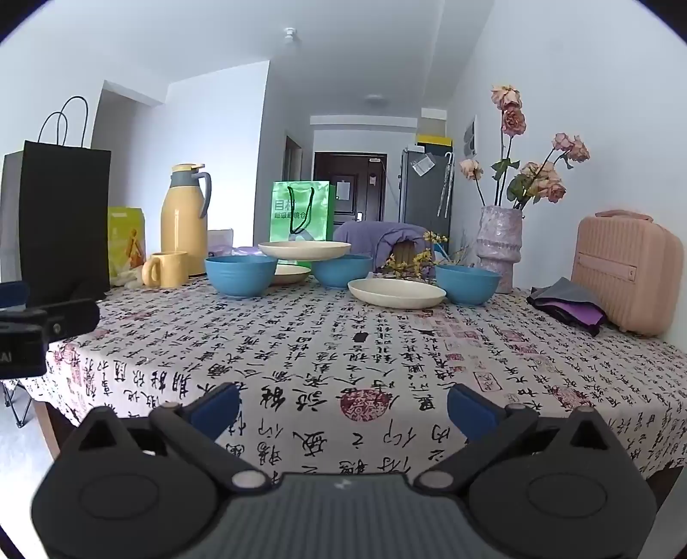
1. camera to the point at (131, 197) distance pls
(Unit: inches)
120.4 in
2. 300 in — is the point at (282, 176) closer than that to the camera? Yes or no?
Yes
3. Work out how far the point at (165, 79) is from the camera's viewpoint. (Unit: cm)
257.4 cm
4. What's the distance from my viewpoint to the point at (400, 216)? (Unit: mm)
3331 mm
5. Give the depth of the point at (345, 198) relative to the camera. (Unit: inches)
195.5 in
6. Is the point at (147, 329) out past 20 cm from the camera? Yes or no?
Yes
